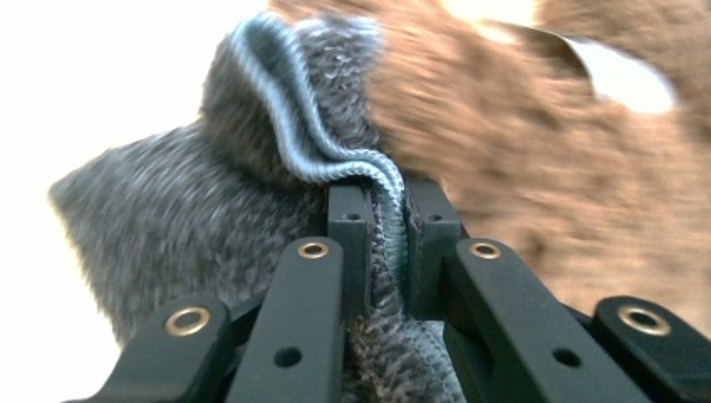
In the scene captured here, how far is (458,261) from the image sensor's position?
0.074 m

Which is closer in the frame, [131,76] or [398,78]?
[398,78]

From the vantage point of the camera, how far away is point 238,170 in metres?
0.124

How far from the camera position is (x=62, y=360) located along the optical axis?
0.141 meters

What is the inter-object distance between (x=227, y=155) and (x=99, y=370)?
102mm

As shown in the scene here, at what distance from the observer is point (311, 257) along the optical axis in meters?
0.073

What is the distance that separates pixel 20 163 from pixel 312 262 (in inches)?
7.39

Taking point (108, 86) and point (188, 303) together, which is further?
point (108, 86)

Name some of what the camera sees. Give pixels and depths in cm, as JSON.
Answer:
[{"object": "grey knitted garment", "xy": [185, 219], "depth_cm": 11.8}]

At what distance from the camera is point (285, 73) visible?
0.101 metres

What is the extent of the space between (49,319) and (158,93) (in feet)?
0.432

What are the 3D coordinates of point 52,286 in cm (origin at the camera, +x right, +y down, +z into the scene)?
(-12.8, 3.6, 15.3)

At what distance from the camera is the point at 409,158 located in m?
0.109

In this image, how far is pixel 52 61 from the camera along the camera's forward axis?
20.8 centimetres

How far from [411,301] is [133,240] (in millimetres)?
93

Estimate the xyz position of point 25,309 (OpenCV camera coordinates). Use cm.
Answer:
(-13.3, 4.4, 14.7)

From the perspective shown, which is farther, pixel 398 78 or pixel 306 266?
pixel 398 78

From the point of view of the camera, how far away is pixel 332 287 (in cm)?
6.5
